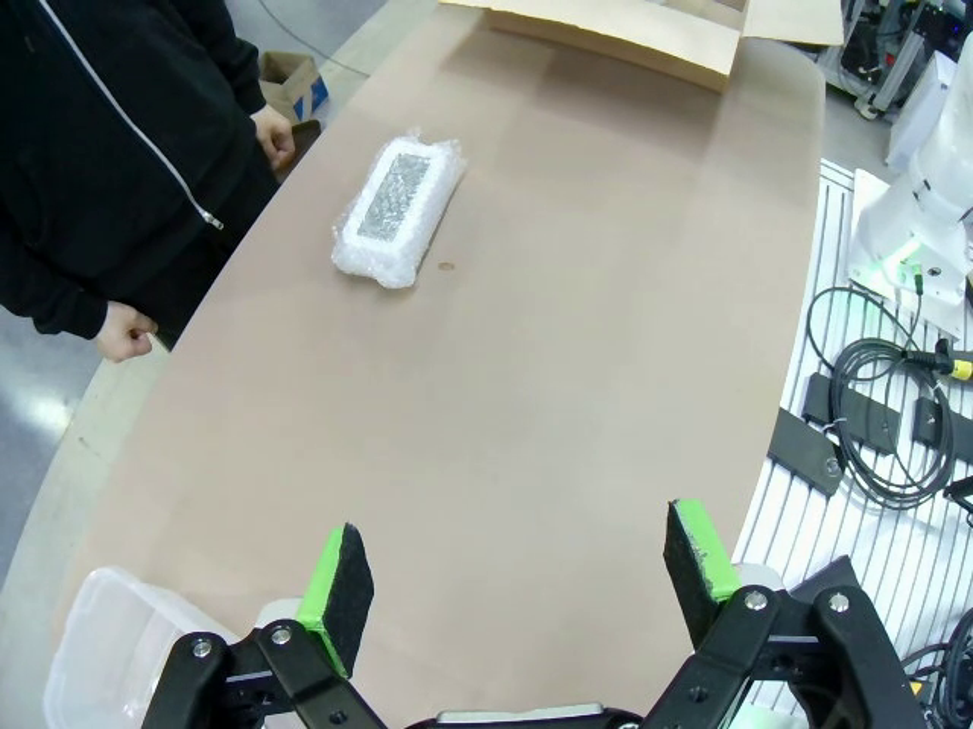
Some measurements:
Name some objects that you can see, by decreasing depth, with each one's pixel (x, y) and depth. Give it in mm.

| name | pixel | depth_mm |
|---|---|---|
| small brown cardboard box | [292, 84] | 1689 |
| black cable coil | [873, 359] | 617 |
| bubble wrapped white box | [385, 234] | 507 |
| clear plastic bin | [120, 631] | 395 |

